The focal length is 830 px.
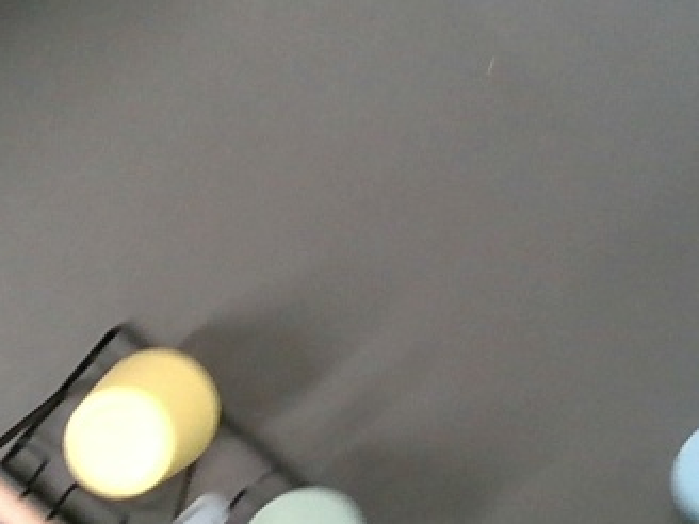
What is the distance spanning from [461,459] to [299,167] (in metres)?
0.23

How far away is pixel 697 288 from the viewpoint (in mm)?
588

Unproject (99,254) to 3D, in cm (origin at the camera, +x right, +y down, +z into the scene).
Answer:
(-17.1, -0.5, 55.6)

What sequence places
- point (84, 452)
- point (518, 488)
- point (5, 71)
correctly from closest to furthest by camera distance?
point (84, 452) → point (5, 71) → point (518, 488)

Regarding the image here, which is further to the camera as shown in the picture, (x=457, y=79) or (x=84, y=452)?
(x=457, y=79)

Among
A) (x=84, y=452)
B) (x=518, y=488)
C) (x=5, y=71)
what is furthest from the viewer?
(x=518, y=488)

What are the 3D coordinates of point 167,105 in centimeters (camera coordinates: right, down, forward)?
(-12.2, -10.4, 55.4)

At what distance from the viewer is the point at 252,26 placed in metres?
0.56

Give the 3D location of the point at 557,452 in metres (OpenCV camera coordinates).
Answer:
(0.147, 0.136, 0.587)

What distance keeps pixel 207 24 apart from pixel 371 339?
9.39 inches

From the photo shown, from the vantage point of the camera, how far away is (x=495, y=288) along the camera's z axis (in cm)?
57.7

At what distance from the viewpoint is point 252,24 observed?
1.823 feet

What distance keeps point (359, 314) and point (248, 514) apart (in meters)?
0.16

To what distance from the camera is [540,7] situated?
22.39 inches

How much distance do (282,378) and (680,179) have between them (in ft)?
1.00

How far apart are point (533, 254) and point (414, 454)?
0.16 metres

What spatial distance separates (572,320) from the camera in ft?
1.91

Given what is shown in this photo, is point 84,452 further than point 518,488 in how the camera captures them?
No

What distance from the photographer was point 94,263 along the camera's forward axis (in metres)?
0.56

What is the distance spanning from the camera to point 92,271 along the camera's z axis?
0.56 metres

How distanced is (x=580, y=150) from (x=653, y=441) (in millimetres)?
213

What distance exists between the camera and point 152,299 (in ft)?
1.84

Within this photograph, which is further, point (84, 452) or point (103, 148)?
point (103, 148)
